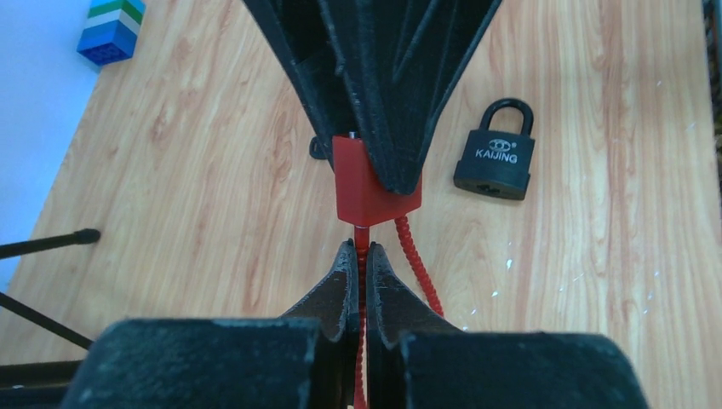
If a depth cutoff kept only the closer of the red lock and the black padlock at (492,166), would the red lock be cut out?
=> no
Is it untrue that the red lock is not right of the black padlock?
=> no
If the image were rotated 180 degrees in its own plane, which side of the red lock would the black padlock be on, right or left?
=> left
